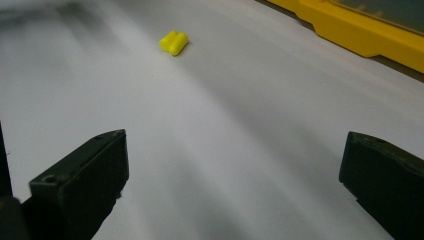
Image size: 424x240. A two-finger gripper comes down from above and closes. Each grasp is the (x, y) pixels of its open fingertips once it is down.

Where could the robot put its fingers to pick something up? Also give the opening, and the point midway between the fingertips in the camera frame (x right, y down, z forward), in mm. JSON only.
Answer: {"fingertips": [[158, 41], [193, 50]], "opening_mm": 45, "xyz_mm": [-38, -77, 224]}

